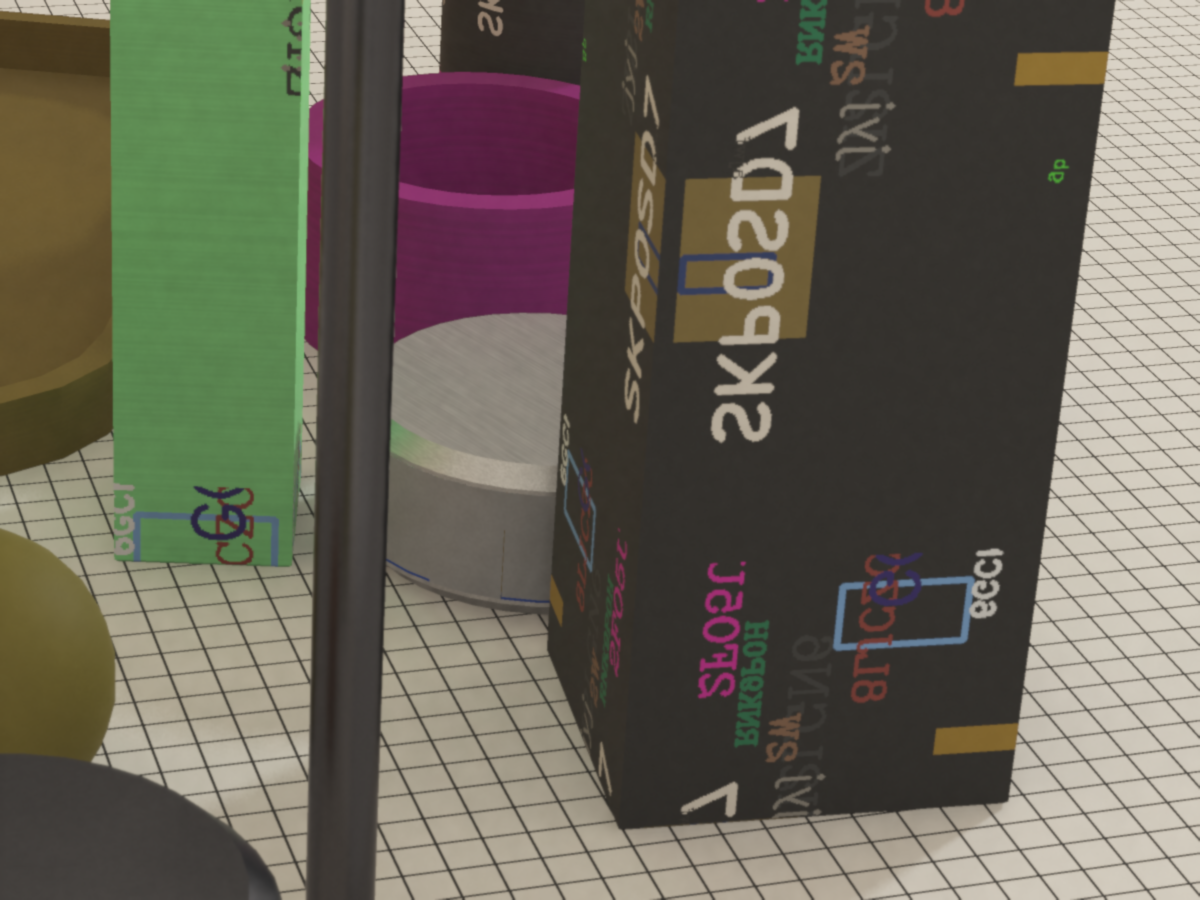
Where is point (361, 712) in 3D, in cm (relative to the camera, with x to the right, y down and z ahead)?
(-3.9, 4.3, 53.5)

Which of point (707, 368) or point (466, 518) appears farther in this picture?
point (466, 518)

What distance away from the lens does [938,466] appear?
0.595 metres

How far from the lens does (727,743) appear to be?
2.010ft

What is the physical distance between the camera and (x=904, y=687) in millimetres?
615

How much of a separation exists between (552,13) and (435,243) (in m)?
0.102

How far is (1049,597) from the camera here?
710mm

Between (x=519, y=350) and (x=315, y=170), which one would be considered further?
(x=315, y=170)

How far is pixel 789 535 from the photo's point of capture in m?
0.595

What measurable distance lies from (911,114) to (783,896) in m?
0.146

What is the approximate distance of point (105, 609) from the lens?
2.234 ft

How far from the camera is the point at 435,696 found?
65.7cm

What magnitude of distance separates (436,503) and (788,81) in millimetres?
160

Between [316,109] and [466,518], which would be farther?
[316,109]

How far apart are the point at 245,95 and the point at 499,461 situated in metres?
0.091

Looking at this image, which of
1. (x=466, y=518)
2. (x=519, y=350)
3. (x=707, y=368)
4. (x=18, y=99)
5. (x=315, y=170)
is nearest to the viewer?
(x=707, y=368)

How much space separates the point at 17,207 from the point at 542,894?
1.101ft

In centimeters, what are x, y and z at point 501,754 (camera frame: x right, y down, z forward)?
(-1.9, 5.9, 63.9)

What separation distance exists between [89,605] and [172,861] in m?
0.230

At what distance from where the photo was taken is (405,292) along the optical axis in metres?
0.775

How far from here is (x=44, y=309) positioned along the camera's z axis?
80.6 cm

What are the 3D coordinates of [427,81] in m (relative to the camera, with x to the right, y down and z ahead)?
(-0.044, -0.094, 0.837)

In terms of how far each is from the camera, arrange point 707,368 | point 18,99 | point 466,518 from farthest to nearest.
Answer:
point 18,99 → point 466,518 → point 707,368
